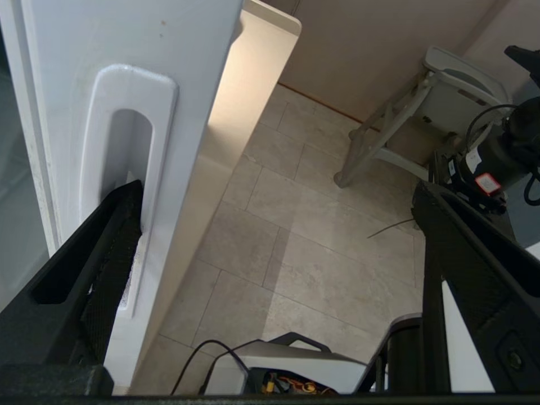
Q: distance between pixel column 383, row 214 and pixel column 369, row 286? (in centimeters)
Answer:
51.6 cm
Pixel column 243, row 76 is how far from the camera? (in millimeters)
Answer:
695 mm
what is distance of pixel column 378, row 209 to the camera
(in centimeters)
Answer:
212.3 cm
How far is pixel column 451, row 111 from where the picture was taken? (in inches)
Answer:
66.9 in
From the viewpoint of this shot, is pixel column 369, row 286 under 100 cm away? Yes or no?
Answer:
no
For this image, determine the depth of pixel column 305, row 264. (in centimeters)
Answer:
166.4 cm
